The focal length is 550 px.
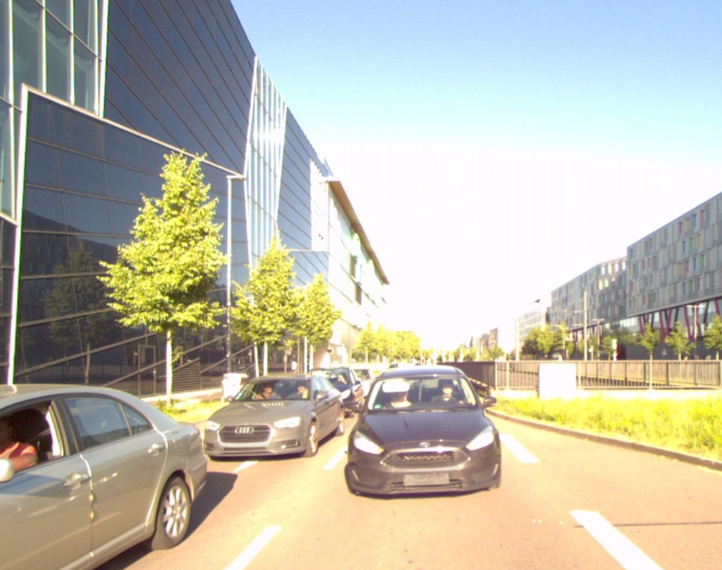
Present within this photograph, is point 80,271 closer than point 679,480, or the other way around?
point 679,480

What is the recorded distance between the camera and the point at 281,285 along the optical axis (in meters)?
26.2

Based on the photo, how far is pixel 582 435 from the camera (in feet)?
34.0

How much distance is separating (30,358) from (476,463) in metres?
16.0

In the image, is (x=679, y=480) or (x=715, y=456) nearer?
(x=679, y=480)

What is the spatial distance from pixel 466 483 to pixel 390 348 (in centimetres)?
7206

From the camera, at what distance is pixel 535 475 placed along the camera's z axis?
731 centimetres

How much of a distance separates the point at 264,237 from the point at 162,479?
124ft

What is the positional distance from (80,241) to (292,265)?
8868 millimetres

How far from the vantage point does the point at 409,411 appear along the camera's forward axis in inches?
322

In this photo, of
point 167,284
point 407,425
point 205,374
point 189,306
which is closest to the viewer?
point 407,425

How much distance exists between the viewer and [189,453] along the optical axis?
5360 mm

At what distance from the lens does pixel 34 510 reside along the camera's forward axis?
3320 millimetres

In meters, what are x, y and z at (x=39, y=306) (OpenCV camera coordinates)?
(-9.59, 0.78, 18.31)

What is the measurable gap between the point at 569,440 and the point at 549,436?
669 mm

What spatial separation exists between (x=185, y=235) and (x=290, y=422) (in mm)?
8851

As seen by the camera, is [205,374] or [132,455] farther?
[205,374]

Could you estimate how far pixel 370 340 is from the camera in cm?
6878

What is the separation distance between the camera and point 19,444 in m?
3.85

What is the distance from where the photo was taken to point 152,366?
24621 mm

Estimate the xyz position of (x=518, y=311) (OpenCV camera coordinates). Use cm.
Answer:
(1933, 325, 6517)

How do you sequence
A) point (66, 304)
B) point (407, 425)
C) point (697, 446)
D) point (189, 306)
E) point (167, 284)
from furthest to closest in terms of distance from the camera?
1. point (66, 304)
2. point (189, 306)
3. point (167, 284)
4. point (697, 446)
5. point (407, 425)

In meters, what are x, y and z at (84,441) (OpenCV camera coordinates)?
(-1.95, 1.15, 4.14)
